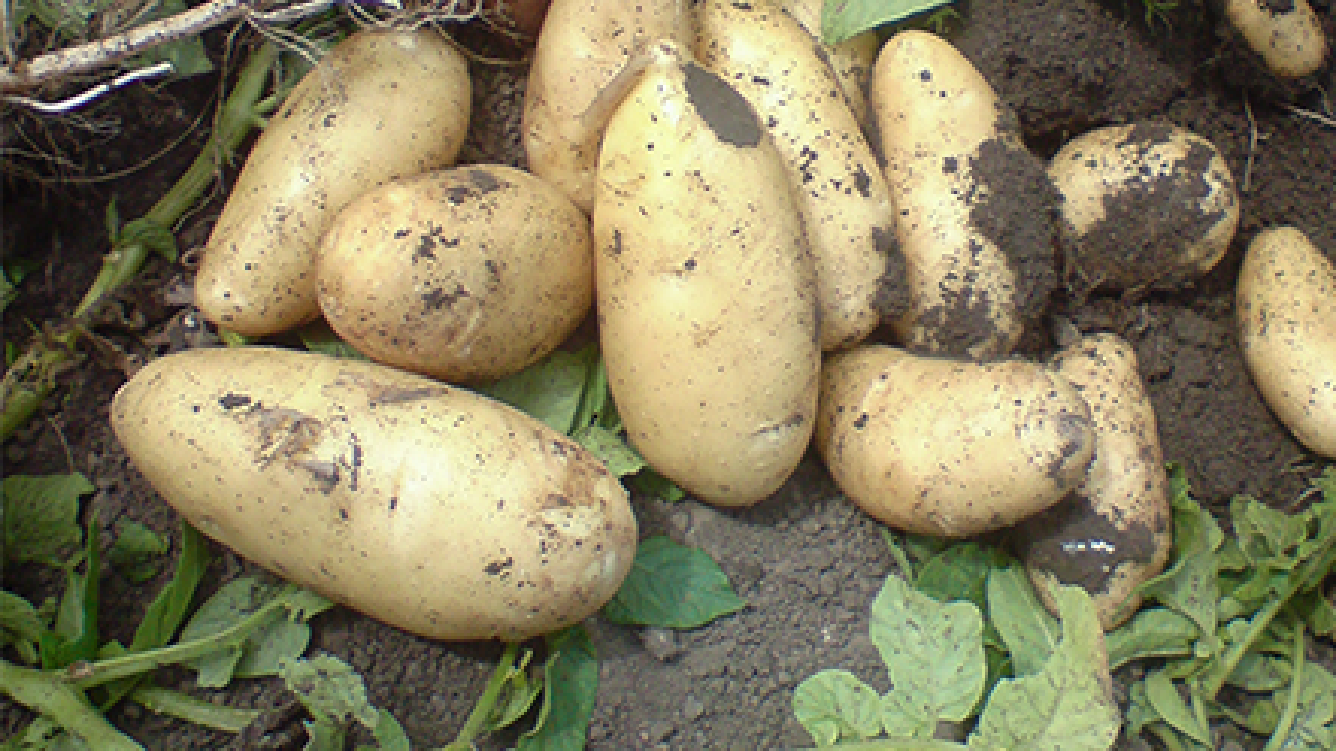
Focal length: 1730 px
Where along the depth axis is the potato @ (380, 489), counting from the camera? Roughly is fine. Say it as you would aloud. forty centimetres
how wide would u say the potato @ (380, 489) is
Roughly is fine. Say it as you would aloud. five centimetres
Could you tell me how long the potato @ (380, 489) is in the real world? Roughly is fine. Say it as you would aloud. twelve centimetres
